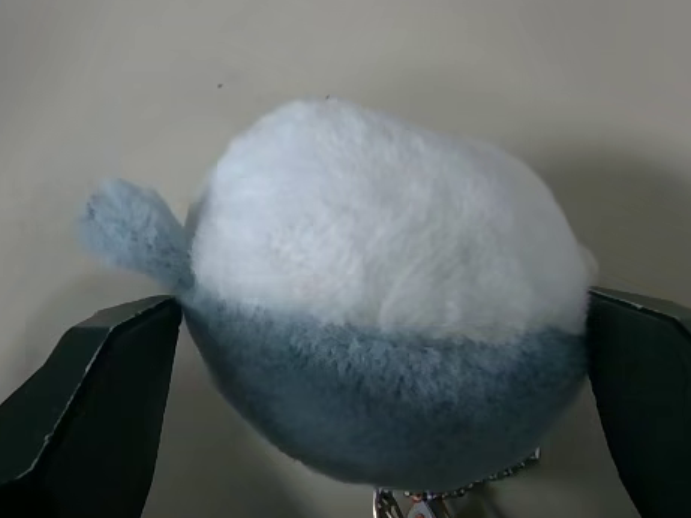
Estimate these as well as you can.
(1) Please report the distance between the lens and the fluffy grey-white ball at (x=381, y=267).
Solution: 8.4 cm.
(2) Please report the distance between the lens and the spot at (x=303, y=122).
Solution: 8.7 cm.
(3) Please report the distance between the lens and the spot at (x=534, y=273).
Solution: 8.7 cm.
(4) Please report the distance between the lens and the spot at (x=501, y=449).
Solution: 8.8 cm.
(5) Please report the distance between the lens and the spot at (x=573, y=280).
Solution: 8.7 cm.
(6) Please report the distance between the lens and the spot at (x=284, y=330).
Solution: 8.7 cm.
